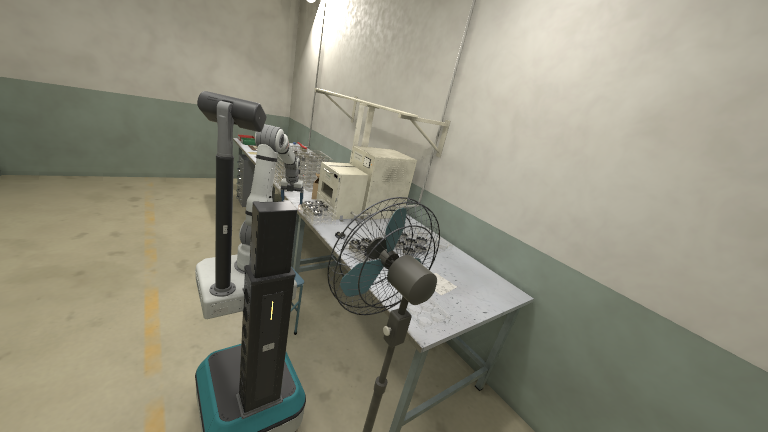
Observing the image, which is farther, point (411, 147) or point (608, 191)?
point (411, 147)

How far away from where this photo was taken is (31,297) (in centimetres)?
198.0

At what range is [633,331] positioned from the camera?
1437mm

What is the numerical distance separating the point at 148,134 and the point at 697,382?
5.439 m

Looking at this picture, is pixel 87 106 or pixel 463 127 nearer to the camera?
pixel 463 127

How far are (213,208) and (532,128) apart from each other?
3.547m

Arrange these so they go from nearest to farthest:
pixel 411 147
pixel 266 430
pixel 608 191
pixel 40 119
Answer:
pixel 266 430 < pixel 608 191 < pixel 411 147 < pixel 40 119

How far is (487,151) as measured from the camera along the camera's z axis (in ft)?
6.602

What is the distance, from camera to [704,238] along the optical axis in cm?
123.4

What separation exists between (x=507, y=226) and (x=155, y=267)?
2.768 metres

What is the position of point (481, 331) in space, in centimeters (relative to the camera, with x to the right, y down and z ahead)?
(69.0, 81.7, 213.0)

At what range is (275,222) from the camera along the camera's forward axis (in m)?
1.043

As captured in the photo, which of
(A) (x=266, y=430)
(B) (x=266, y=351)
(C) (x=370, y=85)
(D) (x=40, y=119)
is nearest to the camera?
(B) (x=266, y=351)

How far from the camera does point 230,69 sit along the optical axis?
414.5cm

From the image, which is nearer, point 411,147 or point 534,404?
point 534,404

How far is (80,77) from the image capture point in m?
3.384

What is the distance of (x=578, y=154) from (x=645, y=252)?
1.836 feet

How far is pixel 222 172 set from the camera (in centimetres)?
96.4

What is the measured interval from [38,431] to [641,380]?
2.773m

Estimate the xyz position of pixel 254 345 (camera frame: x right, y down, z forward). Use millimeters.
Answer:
(-516, 516, 1200)

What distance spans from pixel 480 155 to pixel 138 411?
2.408 m

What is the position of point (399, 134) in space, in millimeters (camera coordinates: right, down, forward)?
(140, -736, 2719)

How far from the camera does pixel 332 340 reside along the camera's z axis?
218.0 cm
